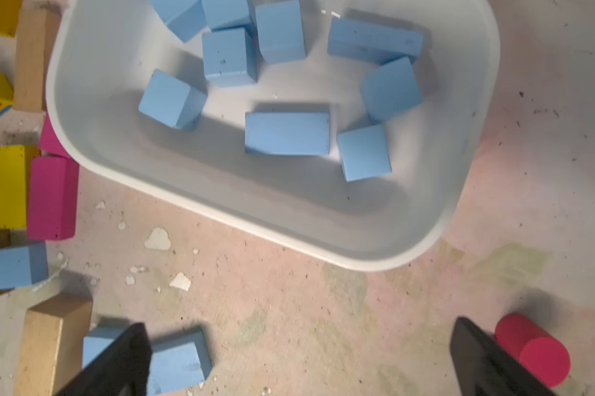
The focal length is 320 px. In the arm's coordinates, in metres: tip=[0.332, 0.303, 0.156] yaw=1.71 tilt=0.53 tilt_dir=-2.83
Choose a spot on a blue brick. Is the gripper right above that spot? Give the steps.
Blue brick: pixel (389, 89)
Spot straight below the gripper: (313, 237)
Offset right in the image ≈ 0.050 m
Offset up in the image ≈ 0.097 m
Image right, in the arm's axes = (cos(yaw), sin(yaw)) = (cos(1.71), sin(1.71)) = (-0.139, 0.990)
Image up, in the arm's axes = (-sin(yaw), cos(yaw)) = (-0.990, -0.139)
Move = offset right × image right + offset up × image up = 0.050 × (-0.139, 0.990) + 0.097 × (-0.990, -0.139) = (-0.103, 0.036) m
Goal = tip + move = (0.332, 0.303) + (-0.103, 0.036) = (0.229, 0.339) m
Length of the move = √((-0.103)² + 0.036²) = 0.109 m
Lined up (within 0.02 m)? 0.109 ≥ 0.02, so no
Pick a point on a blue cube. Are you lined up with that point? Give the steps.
Blue cube: pixel (174, 101)
Spot straight below the gripper: (313, 237)
Offset right in the image ≈ -0.095 m
Offset up in the image ≈ 0.091 m
Image right, in the arm's axes = (cos(yaw), sin(yaw)) = (cos(1.71), sin(1.71)) = (-0.139, 0.990)
Image up, in the arm's axes = (-sin(yaw), cos(yaw)) = (-0.990, -0.139)
Move = offset right × image right + offset up × image up = -0.095 × (-0.139, 0.990) + 0.091 × (-0.990, -0.139) = (-0.077, -0.107) m
Goal = tip + move = (0.332, 0.303) + (-0.077, -0.107) = (0.255, 0.196) m
Length of the move = √((-0.077)² + (-0.107)²) = 0.132 m
Lined up (within 0.02 m)? 0.132 ≥ 0.02, so no
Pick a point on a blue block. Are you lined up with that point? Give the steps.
Blue block: pixel (361, 40)
Spot straight below the gripper: (313, 237)
Offset right in the image ≈ 0.032 m
Offset up in the image ≈ 0.127 m
Image right, in the arm's axes = (cos(yaw), sin(yaw)) = (cos(1.71), sin(1.71)) = (-0.139, 0.990)
Image up, in the arm's axes = (-sin(yaw), cos(yaw)) = (-0.990, -0.139)
Move = offset right × image right + offset up × image up = 0.032 × (-0.139, 0.990) + 0.127 × (-0.990, -0.139) = (-0.130, 0.014) m
Goal = tip + move = (0.332, 0.303) + (-0.130, 0.014) = (0.202, 0.317) m
Length of the move = √((-0.130)² + 0.014²) = 0.131 m
Lined up (within 0.02 m)? 0.131 ≥ 0.02, so no
